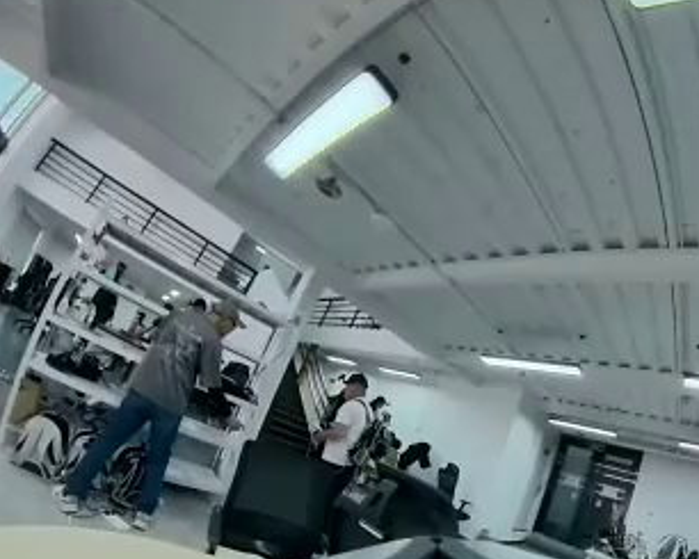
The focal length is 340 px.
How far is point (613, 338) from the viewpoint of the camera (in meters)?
2.751

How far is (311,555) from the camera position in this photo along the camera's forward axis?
1.371 m

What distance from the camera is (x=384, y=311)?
461.6 cm

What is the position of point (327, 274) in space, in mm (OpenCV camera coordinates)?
(-259, -57, 4224)

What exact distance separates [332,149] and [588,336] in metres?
2.982

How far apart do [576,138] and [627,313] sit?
178.0cm

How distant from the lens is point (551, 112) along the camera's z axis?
1.520 meters

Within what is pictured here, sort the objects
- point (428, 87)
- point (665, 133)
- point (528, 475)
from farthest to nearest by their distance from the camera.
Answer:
point (528, 475) → point (428, 87) → point (665, 133)

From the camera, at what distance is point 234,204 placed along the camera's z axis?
3733 mm

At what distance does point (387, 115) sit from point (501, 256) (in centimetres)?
142.6

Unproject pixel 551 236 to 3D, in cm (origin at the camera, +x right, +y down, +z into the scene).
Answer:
(139.0, -36.6, 220.1)

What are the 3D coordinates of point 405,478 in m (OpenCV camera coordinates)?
(0.124, 0.490, 0.753)

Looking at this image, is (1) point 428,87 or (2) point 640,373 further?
(2) point 640,373

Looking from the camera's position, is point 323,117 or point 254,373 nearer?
point 323,117

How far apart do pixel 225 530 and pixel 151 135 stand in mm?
3442

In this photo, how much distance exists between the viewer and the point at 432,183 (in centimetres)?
243.6

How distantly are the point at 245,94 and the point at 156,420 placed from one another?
229.3 cm

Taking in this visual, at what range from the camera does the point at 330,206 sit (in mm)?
3335

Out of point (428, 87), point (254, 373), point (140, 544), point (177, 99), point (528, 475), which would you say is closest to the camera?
point (140, 544)

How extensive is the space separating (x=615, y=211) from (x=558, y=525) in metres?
4.803

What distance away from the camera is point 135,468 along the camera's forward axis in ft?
7.218

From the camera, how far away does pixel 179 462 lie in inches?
123.79

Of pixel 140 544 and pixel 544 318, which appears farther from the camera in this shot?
pixel 544 318
